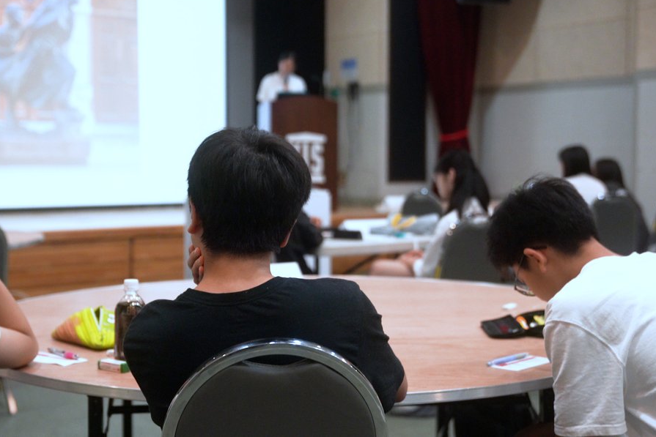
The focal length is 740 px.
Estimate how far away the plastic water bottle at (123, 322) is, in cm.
154.5
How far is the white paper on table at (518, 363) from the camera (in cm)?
154.5
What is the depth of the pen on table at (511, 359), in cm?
156.1
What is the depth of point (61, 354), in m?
1.58
